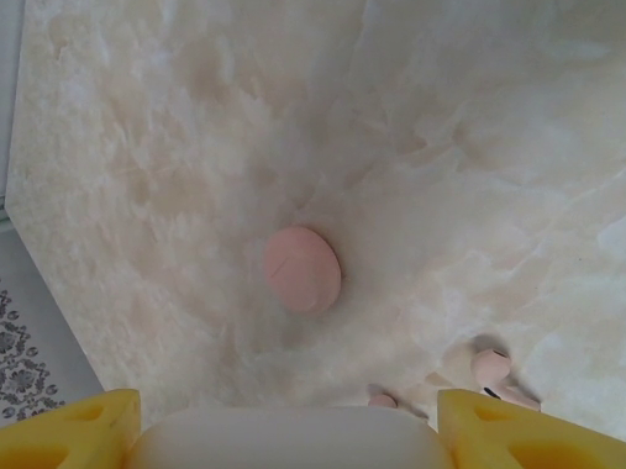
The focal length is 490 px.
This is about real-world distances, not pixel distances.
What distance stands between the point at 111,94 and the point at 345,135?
22.1 cm

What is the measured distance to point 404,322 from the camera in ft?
0.800

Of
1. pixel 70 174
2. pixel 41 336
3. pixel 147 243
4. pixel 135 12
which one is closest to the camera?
pixel 135 12

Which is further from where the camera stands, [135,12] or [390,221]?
[135,12]

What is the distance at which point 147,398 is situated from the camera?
1.702 feet

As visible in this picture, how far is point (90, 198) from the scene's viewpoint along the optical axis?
0.446 m

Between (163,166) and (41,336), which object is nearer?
(163,166)

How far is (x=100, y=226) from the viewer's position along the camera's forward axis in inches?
17.80

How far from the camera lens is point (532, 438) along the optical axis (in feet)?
0.238

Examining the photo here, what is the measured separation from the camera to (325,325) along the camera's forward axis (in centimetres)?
28.3

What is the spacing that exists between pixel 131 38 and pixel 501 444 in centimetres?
33.3

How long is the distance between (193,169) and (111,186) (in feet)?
0.421

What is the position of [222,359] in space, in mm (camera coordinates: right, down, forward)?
(-71, 98, 378)

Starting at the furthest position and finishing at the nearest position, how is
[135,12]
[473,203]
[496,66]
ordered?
1. [135,12]
2. [473,203]
3. [496,66]

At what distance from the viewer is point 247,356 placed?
352mm

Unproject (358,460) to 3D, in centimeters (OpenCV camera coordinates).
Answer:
(0.7, 3.4, 7.4)

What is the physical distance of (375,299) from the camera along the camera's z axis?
0.251 metres

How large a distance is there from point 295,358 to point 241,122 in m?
0.152

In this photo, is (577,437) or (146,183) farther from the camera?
(146,183)

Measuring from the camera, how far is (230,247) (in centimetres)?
32.2

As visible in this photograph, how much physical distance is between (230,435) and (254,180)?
21.8 cm

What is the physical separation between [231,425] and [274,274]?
7.54 inches

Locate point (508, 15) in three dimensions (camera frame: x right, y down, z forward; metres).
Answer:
(0.067, -0.075, 0.169)
